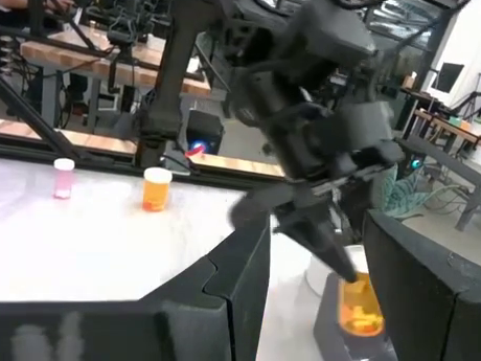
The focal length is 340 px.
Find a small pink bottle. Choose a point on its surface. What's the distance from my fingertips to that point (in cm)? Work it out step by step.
Where the fingertips would meet: at (325, 229), depth ≈ 10.9 cm
Small pink bottle: at (65, 165), depth ≈ 53.7 cm
Forward = object depth − fingertip depth = 53.7 − 10.9 = 42.8 cm
Right of the fingertips ≈ -36.9 cm
Down from the fingertips ≈ -2.7 cm
Straight-line distance = √(forward² + right² + down²) = √(42.8² + (-36.9)² + (-2.7)²) = 56.6 cm
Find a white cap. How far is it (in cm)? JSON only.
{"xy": [158, 176], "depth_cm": 58.4}
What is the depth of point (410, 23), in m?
5.248
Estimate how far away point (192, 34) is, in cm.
55.4
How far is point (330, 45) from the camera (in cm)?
25.2
